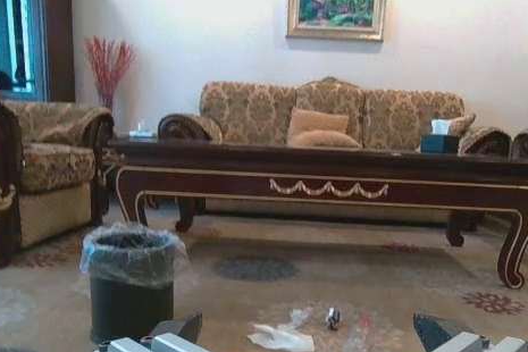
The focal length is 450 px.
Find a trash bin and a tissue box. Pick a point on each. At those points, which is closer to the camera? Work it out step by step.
Trash bin: at (127, 257), depth ≈ 109.5 cm
Tissue box: at (437, 143), depth ≈ 200.2 cm
Depths: 109.5 < 200.2
Closer to the camera: trash bin
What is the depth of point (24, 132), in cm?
234.3
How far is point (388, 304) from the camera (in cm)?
153.3
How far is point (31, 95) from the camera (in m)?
3.440
